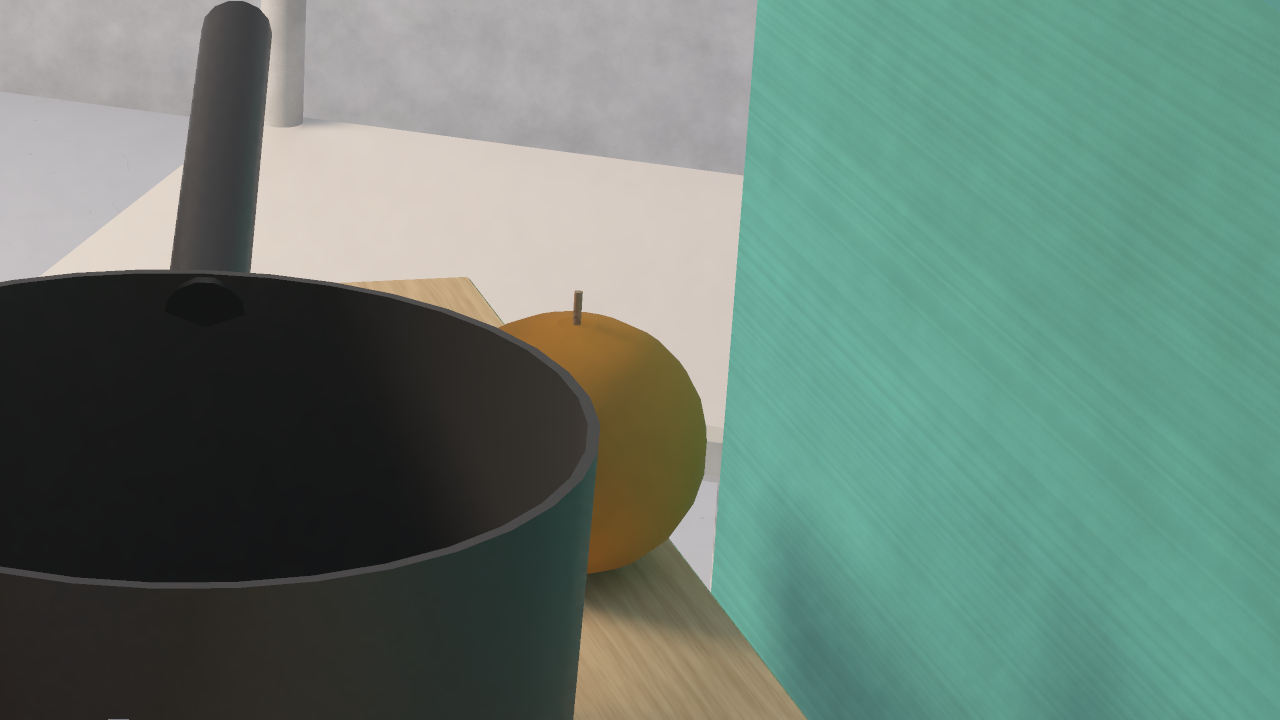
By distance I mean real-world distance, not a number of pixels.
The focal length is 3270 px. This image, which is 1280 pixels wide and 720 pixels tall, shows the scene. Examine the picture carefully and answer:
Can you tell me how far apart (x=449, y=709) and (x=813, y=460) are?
1.598 ft

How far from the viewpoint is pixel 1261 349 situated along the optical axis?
0.880 meters

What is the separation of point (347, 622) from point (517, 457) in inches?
5.77

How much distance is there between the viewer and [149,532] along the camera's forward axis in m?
0.896

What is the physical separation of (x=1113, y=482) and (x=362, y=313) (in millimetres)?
241

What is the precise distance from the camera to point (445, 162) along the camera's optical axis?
78.73 inches

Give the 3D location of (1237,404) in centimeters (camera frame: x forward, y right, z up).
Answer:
(89.5, 16.3, -1.2)

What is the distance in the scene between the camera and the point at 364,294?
868 millimetres

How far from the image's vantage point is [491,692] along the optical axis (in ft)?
2.436

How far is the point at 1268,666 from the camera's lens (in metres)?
0.886

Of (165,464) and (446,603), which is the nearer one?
(446,603)

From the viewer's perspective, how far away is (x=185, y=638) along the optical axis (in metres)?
0.696

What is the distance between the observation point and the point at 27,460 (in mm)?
875

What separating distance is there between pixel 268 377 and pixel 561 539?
0.157 m

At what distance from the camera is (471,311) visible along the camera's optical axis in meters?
1.193

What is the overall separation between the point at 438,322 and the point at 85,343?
9.6cm

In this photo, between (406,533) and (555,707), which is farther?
(406,533)

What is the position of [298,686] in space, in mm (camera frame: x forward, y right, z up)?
(707, -74, -70)

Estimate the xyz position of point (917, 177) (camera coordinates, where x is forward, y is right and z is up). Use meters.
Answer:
(1.099, 0.093, 0.061)

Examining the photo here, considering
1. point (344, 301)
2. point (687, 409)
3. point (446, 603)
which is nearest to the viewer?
point (446, 603)

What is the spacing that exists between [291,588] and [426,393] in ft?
0.575

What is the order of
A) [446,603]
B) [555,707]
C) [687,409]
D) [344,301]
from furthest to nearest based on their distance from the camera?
[687,409]
[344,301]
[555,707]
[446,603]

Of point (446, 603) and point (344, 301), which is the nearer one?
point (446, 603)
